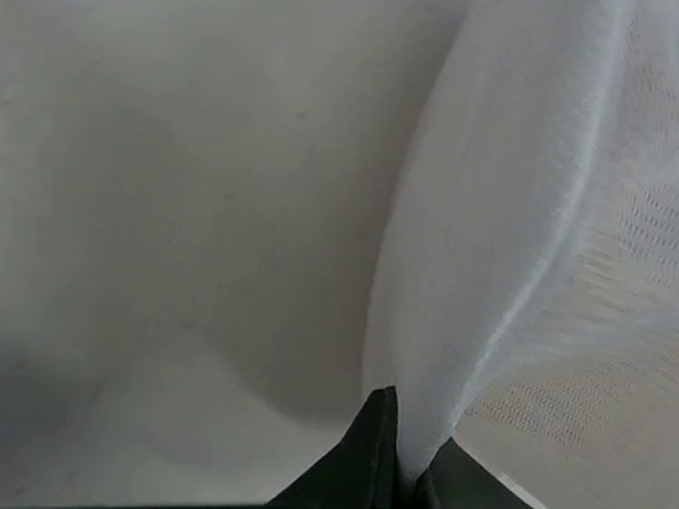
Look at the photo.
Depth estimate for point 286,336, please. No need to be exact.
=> It's 18 centimetres away.
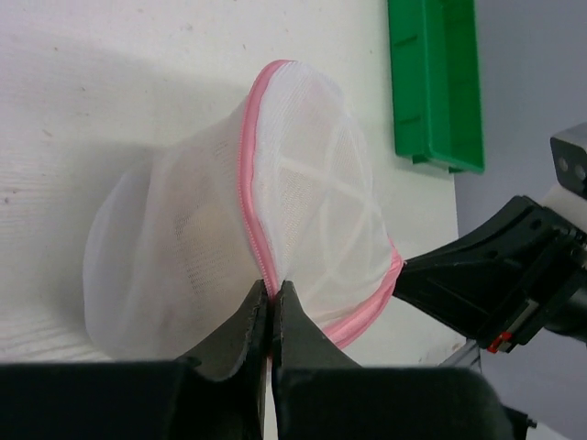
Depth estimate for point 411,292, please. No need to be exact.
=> It's 26 centimetres away.
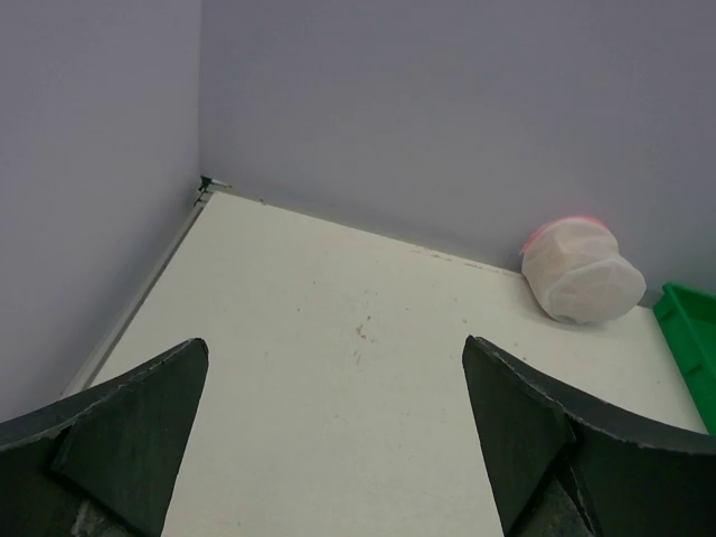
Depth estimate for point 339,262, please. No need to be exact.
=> It's 74 centimetres away.
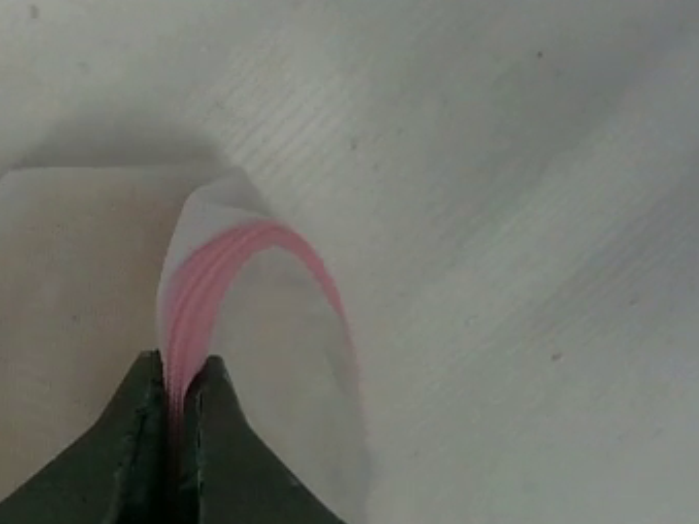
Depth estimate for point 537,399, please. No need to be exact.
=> It's 29 centimetres away.
